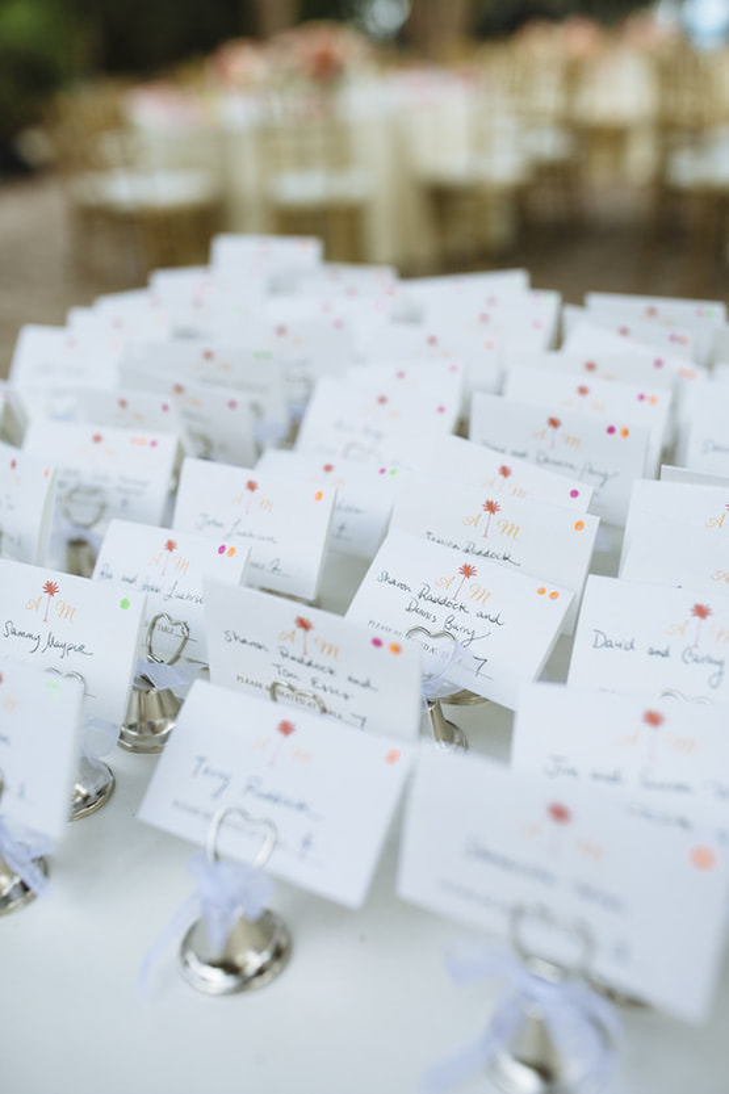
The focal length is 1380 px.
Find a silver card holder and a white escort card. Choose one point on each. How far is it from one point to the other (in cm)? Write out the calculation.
Silver card holder: at (244, 937), depth ≈ 48.9 cm
White escort card: at (280, 787), depth ≈ 49.8 cm
Difference across the image ≈ 5.3 cm
Depth difference = 49.8 - 48.9 = 0.9 cm
Straight-line distance = sqrt(difference across the image^2 + depth difference^2) = sqrt(5.3^2 + 0.9^2) = 5.4 cm
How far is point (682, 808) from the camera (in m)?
0.474
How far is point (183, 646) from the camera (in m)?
0.589
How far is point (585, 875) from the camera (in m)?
0.445
